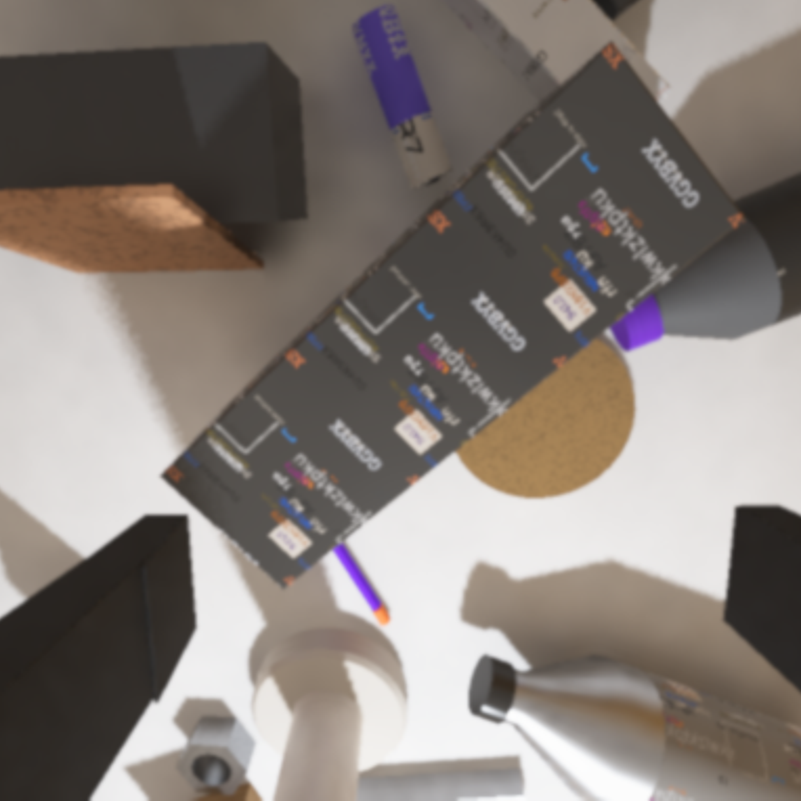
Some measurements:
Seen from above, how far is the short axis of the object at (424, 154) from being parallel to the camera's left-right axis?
26°
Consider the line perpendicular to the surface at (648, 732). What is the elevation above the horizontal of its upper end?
41°
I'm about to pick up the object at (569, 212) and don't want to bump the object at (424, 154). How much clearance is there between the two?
0.5 cm
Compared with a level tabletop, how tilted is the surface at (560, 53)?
0°
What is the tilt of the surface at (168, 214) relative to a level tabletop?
73°
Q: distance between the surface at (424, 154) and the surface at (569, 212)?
10.2 cm
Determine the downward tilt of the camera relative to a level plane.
72°
